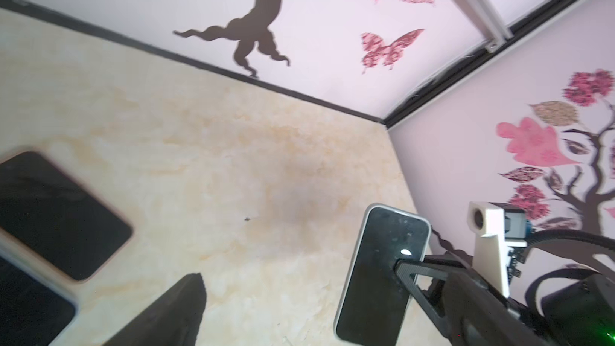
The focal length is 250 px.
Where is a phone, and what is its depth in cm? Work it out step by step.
Position in the image: (393, 237)
Edge pixels: (362, 345), (401, 210)
Size in the image = √((401 − 362)² + (345 − 210)²) = 141 px
Physical size ≈ 14.9 cm
Distance = focal length × physical size / size in the image = 250 × 14.9 / 141 = 26.4 cm
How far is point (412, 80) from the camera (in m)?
0.847
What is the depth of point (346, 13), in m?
0.558
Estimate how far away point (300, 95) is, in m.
0.729
